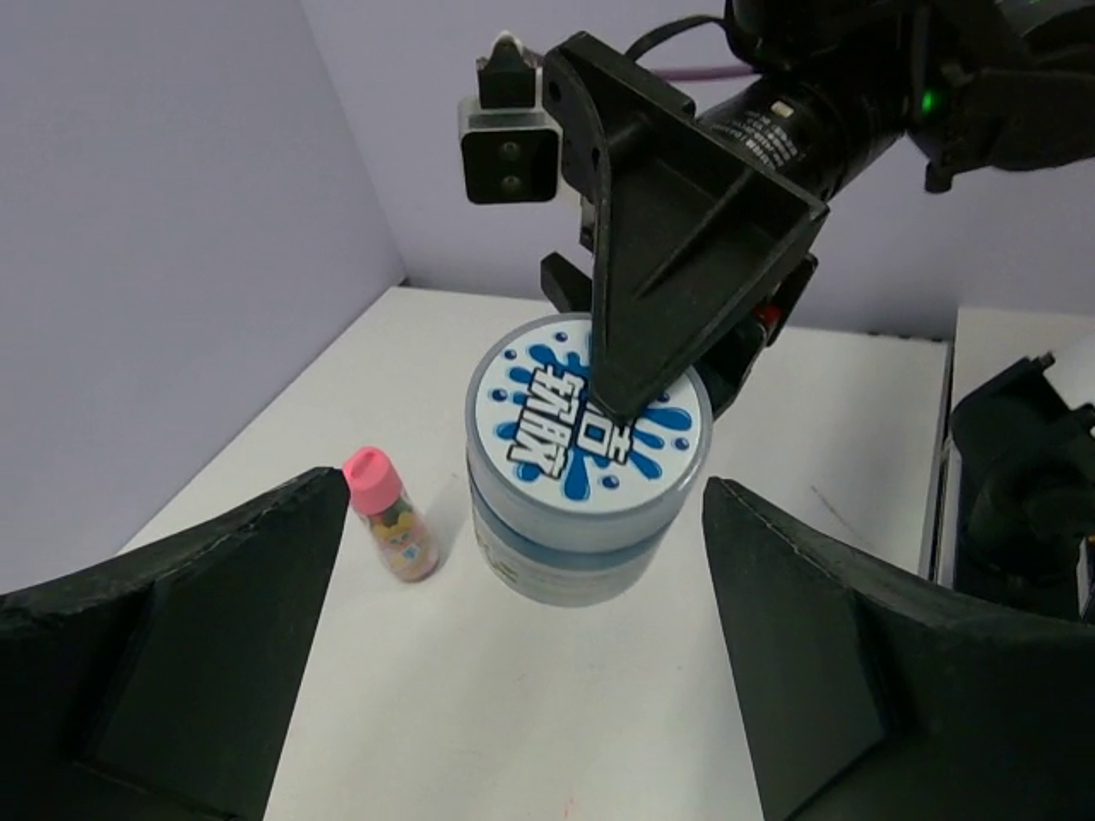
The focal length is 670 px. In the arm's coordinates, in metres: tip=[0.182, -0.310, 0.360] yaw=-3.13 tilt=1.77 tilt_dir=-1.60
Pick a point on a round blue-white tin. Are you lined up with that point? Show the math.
Round blue-white tin: at (579, 495)
Where the gripper would land, going straight down: (529, 519)
Gap right in the image ≈ 0.012 m
Gap up in the image ≈ 0.006 m
Image right, in the arm's axes = (cos(yaw), sin(yaw)) = (cos(-3.13), sin(-3.13)) = (-1.000, -0.012)
Image up, in the arm's axes = (-sin(yaw), cos(yaw)) = (0.012, -1.000)
Move = gap right · image right + gap up · image up = 0.012 · (-1.000, -0.012) + 0.006 · (0.012, -1.000) = (-0.012, -0.006) m
Goal = tip + move = (0.182, -0.310) + (-0.012, -0.006) = (0.170, -0.316) m
Length of the move = √((-0.012)² + (-0.006)²) = 0.013 m
Lined up (within 0.02 m)? 0.013 < 0.02, so yes
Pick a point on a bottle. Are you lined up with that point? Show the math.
Bottle: at (378, 496)
Where the gripper would land, going straight down: (529, 519)
Gap right in the image ≈ -0.166 m
Gap up in the image ≈ 0.240 m
Image right, in the arm's axes = (cos(yaw), sin(yaw)) = (cos(-3.13), sin(-3.13)) = (-1.000, -0.012)
Image up, in the arm's axes = (-sin(yaw), cos(yaw)) = (0.012, -1.000)
Move = gap right · image right + gap up · image up = -0.166 · (-1.000, -0.012) + 0.240 · (0.012, -1.000) = (0.169, -0.238) m
Goal = tip + move = (0.182, -0.310) + (0.169, -0.238) = (0.351, -0.548) m
Length of the move = √(0.169² + (-0.238)²) = 0.292 m
Lined up (within 0.02 m)? 0.292 ≥ 0.02, so no
